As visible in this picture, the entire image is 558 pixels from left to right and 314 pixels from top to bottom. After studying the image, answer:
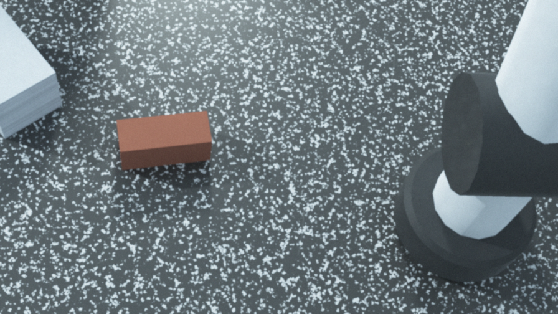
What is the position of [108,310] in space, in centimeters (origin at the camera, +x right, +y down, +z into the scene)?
(-10.9, 9.8, 52.7)

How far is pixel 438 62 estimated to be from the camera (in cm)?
64.9

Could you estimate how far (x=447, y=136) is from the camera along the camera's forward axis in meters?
0.493

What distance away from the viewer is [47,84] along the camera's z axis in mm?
559

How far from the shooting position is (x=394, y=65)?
2.107 ft

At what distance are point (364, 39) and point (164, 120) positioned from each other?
18.1cm

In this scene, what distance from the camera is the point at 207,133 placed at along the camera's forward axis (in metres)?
0.564

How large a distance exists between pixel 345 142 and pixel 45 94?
214 millimetres

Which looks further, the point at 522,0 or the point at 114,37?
the point at 522,0

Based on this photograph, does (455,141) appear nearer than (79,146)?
Yes

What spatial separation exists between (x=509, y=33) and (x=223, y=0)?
9.14 inches

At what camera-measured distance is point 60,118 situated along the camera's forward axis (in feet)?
1.923

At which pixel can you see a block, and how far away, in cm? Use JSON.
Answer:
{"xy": [164, 140], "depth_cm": 55.7}

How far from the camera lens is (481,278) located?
55.8 centimetres

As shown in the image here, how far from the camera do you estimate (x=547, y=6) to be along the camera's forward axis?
0.393m

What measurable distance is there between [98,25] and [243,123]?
136mm

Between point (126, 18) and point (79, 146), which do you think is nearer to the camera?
point (79, 146)

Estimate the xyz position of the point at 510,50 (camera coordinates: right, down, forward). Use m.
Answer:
(0.121, -0.056, 0.433)
